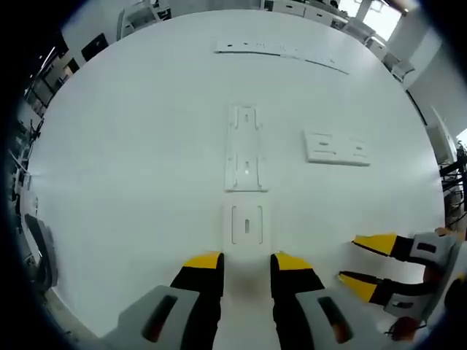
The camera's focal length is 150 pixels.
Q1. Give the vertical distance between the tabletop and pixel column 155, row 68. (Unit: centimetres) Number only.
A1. 0.0

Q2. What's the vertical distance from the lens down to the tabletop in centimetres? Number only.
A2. 14.1

